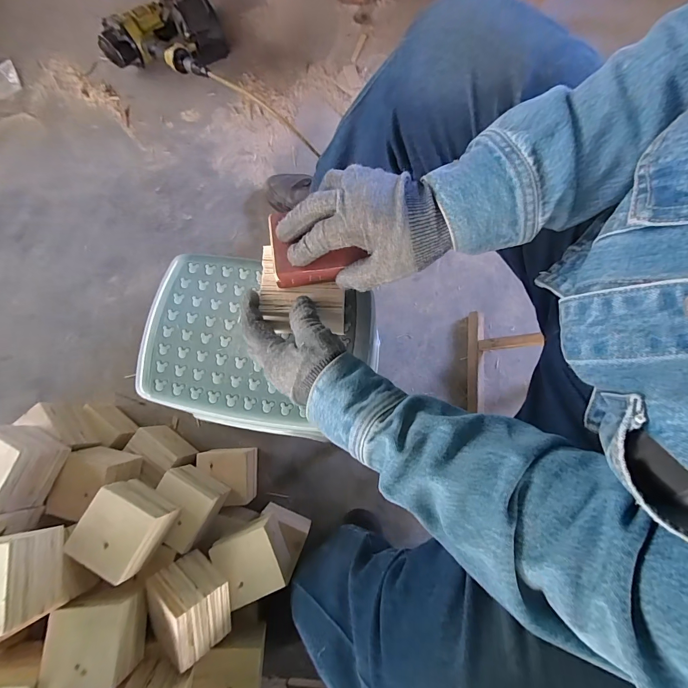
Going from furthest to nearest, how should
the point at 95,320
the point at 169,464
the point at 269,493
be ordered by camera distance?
the point at 95,320, the point at 269,493, the point at 169,464

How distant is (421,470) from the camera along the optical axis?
266 millimetres

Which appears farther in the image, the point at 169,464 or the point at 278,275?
the point at 169,464

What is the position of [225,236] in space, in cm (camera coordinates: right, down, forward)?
(-28.3, -25.9, 83.7)

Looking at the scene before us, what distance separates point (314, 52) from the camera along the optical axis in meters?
0.925

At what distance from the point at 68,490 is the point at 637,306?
30.27 inches

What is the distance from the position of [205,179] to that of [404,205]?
2.468ft

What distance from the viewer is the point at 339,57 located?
921 millimetres

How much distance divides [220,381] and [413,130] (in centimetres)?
38.7

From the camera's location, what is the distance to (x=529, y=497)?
23.9 centimetres

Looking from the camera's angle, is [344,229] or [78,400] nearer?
[344,229]

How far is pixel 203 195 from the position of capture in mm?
855

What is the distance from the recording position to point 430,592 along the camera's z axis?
28.4 cm

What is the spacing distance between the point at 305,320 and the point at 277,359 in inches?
1.80

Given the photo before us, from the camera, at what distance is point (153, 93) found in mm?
901

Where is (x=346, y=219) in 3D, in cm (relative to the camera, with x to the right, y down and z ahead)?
(0.2, -10.7, 30.1)

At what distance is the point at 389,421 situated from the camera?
0.287 m

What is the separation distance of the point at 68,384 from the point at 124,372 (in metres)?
0.118

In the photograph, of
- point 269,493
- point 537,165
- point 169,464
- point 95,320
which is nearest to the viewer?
point 537,165

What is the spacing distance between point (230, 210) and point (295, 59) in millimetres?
460

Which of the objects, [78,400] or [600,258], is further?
[78,400]

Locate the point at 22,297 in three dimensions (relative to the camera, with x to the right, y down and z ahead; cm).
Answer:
(-74.8, -10.8, 81.1)

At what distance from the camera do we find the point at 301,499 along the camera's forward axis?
0.718 m
